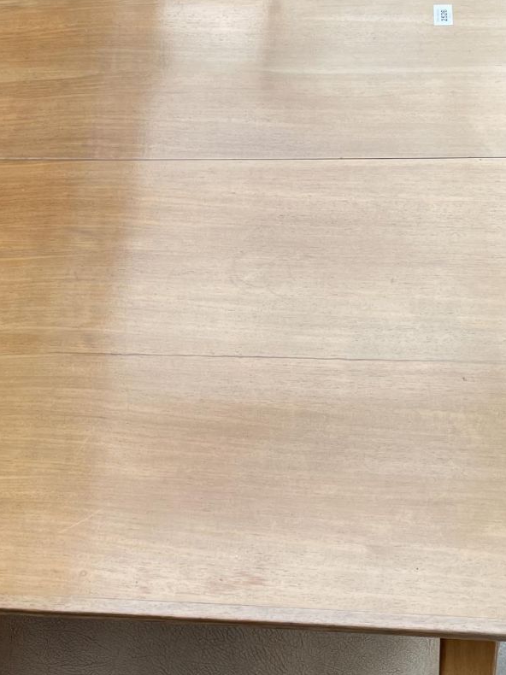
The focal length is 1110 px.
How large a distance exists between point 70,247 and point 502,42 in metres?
0.62

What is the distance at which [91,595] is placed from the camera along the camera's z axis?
1020mm

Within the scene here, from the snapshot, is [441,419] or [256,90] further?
[256,90]

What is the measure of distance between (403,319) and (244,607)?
358mm

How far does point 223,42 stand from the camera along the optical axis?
1.47 meters

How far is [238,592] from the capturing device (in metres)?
1.02

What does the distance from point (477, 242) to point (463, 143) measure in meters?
0.15

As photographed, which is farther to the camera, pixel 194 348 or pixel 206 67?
pixel 206 67

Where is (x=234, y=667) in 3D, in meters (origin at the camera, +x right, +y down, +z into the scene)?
(-0.02, 0.37, 1.26)

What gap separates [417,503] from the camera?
1071 mm

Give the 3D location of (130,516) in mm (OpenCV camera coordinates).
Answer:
(-118, 171, 1068)

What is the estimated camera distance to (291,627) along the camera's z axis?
1.01m

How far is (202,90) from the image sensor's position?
55.7 inches

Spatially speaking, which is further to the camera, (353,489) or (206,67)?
(206,67)

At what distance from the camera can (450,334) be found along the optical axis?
1180mm

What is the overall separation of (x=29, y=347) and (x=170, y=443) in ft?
0.65

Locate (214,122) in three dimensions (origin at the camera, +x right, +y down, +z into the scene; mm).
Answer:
(-48, -269, 1378)

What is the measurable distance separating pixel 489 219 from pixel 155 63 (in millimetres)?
489

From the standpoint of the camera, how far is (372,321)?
1.19 m

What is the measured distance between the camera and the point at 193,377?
1.16 m

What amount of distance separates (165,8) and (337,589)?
2.83 feet
